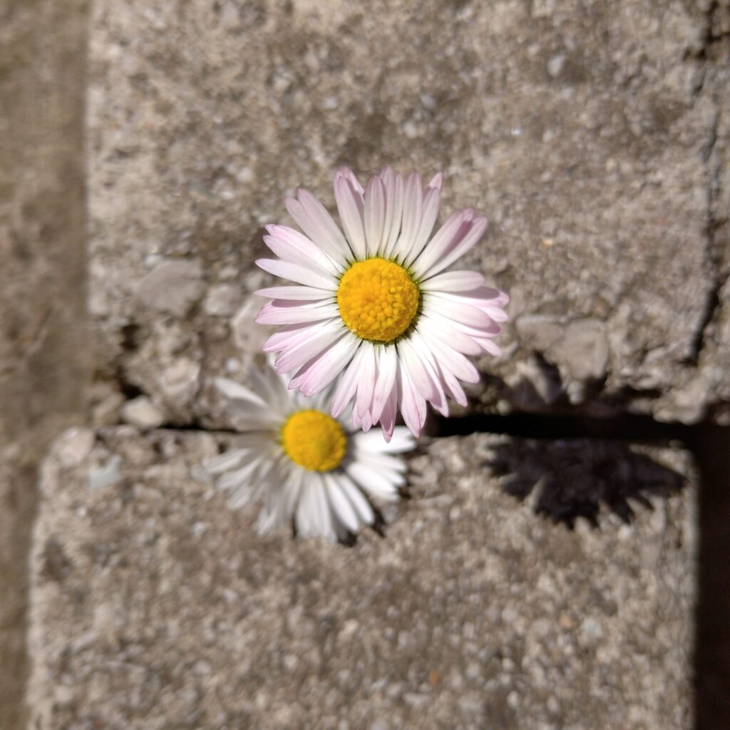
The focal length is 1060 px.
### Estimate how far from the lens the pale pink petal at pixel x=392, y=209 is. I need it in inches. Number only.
4

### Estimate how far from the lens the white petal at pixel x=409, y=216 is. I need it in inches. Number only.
4

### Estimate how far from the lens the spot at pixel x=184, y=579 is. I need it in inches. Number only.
5

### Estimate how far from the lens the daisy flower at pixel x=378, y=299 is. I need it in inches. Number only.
4

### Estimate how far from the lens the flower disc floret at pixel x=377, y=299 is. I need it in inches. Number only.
4

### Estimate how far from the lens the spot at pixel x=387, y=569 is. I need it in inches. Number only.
5

